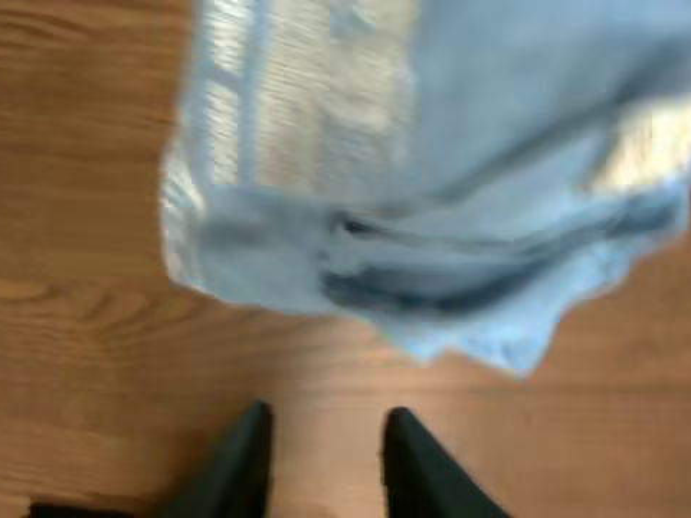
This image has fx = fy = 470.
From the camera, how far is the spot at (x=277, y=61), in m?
Roughly 0.227 m.
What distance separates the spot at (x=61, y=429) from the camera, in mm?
337 mm or so.
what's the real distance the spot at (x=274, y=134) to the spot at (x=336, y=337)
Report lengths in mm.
My estimate is 124 mm.
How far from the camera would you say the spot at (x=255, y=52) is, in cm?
22.6 cm from the camera.
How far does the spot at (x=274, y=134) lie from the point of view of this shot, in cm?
I'd estimate 24.1 cm.
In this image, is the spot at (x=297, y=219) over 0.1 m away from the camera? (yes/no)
Yes
